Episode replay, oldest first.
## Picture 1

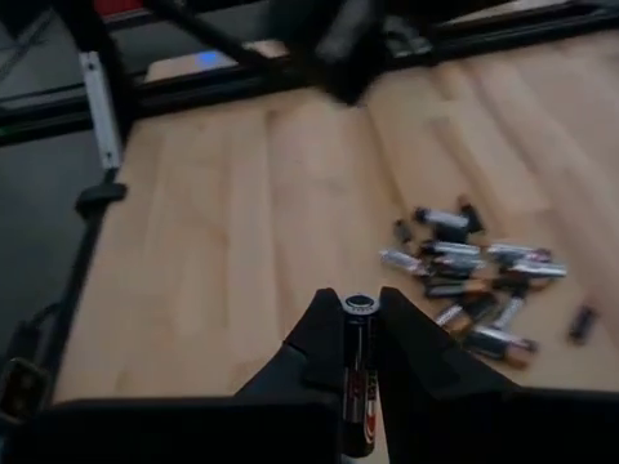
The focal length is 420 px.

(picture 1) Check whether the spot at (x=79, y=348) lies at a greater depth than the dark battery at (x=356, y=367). yes
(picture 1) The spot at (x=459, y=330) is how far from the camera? 32.3 cm
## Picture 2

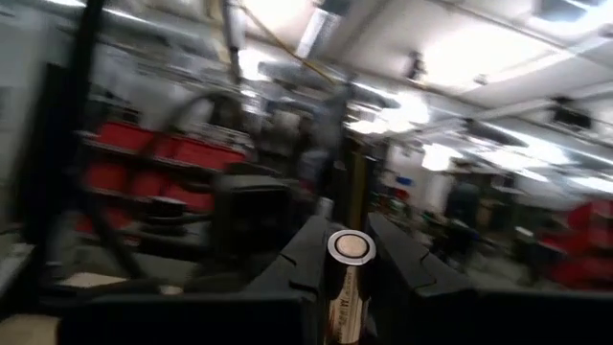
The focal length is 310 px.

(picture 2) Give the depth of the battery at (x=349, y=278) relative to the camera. 8.1 cm
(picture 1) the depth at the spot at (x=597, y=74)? 53.4 cm
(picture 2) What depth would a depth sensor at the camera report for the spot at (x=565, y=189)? 452.7 cm
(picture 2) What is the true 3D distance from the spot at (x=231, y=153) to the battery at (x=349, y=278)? 244.4 cm
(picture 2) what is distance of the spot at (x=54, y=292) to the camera 53.1 cm
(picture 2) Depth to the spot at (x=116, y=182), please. 227.8 cm
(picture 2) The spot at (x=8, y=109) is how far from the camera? 365.5 cm
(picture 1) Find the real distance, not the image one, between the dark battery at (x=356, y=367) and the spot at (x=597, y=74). 61.1 cm
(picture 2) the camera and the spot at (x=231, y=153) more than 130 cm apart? yes
